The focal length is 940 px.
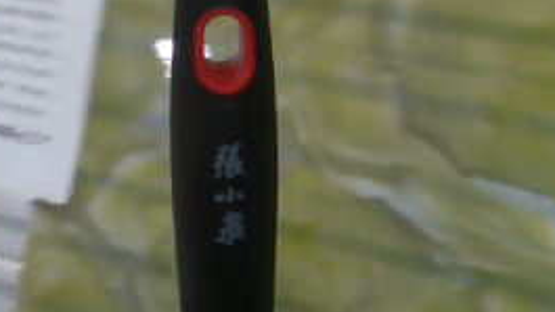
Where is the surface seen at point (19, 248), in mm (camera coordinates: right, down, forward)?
(-154, 55, 564)

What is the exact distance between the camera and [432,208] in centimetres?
47.5

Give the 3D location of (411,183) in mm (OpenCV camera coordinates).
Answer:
(67, 14, 478)

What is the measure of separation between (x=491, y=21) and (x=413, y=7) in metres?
0.04

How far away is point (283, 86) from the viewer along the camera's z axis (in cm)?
49.8

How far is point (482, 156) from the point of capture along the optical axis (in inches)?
18.30

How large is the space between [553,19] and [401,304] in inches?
6.25

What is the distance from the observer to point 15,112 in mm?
560

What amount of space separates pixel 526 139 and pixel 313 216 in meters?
0.12

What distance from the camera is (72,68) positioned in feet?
1.78

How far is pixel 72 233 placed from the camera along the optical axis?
0.55 metres

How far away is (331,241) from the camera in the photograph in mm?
494

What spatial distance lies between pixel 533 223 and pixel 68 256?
0.26m

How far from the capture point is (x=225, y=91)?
141 millimetres

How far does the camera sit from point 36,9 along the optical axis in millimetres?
550

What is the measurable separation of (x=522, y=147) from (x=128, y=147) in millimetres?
215

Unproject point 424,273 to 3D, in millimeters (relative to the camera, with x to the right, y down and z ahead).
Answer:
(73, 58, 479)
